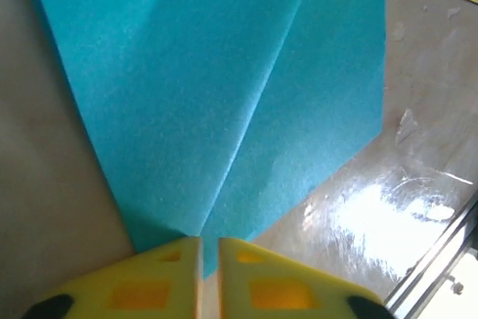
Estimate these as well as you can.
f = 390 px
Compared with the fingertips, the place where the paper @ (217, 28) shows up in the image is higher.
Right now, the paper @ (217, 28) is 0.05 m from the gripper tips.
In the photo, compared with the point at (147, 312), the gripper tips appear higher.
